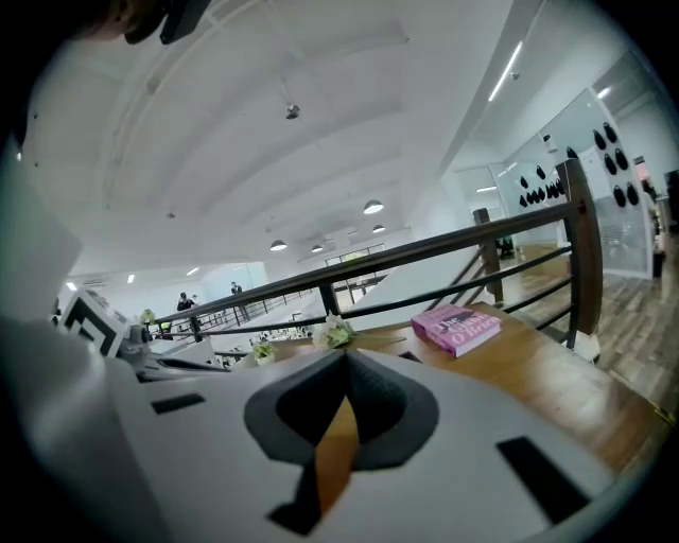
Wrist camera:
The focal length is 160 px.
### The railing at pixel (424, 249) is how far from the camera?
It's roughly 59.3 centimeters from the lens.

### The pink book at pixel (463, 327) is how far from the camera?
It's roughly 34.6 centimeters from the lens.

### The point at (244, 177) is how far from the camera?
It's roughly 290.8 centimeters from the lens.

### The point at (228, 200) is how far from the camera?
It's roughly 335.9 centimeters from the lens.

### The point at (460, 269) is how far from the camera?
It's roughly 182.8 centimeters from the lens.

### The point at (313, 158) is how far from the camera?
It's roughly 310.3 centimeters from the lens.

